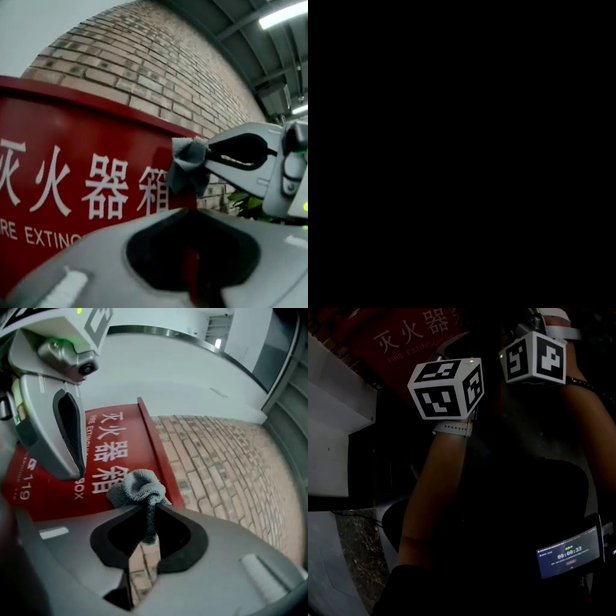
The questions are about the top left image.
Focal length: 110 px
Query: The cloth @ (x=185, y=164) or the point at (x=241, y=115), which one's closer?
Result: the cloth @ (x=185, y=164)
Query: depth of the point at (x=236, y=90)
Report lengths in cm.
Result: ~104.3 centimetres
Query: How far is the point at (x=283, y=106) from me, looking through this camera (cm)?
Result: ~151.0 centimetres
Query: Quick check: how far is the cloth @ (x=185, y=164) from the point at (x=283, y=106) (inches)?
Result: ~152.9 inches
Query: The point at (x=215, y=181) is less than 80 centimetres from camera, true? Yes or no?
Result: yes
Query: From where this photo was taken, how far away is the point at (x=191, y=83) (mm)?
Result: ~562 millimetres
